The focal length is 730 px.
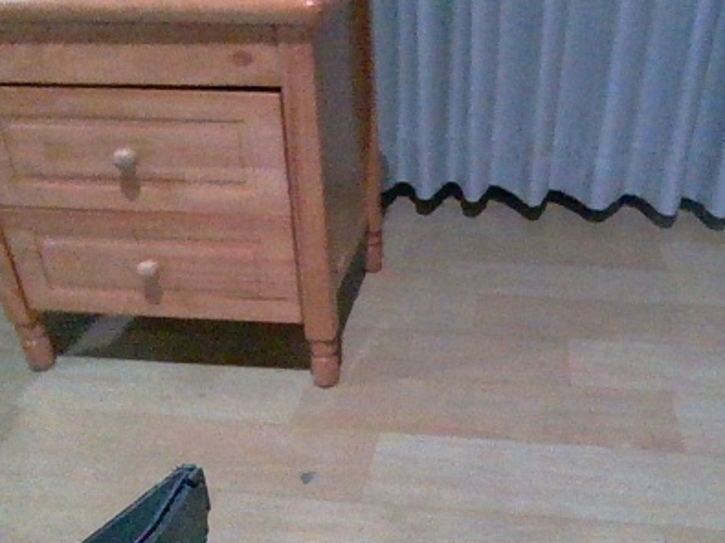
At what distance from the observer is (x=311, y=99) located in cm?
82.7

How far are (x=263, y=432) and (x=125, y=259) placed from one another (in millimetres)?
275

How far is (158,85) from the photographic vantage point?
2.782 feet

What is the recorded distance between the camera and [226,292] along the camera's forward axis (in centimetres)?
94.3

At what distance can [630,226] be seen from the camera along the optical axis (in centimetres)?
144.3

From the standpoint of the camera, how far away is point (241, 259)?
3.012ft

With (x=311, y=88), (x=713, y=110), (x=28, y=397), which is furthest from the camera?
(x=713, y=110)

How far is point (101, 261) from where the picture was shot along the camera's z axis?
950 millimetres

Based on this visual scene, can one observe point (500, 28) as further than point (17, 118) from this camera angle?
Yes

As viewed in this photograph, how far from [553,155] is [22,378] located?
37.22 inches

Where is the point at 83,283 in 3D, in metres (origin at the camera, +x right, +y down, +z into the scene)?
(-0.351, 0.017, 0.968)

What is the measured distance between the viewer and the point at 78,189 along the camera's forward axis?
913 mm

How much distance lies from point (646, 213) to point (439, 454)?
85.6cm

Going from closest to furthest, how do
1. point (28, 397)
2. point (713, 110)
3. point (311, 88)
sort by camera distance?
point (311, 88)
point (28, 397)
point (713, 110)

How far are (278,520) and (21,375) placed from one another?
486 mm

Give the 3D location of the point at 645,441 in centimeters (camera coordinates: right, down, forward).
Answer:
(35.9, 21.5, 88.4)

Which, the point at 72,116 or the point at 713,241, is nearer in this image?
the point at 72,116

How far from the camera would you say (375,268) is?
1341mm

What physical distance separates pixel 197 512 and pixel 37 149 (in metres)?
0.89

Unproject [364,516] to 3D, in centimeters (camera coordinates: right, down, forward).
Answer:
(0.2, 27.5, 80.5)

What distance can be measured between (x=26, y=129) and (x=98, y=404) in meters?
0.36

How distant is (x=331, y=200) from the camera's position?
93.4 cm
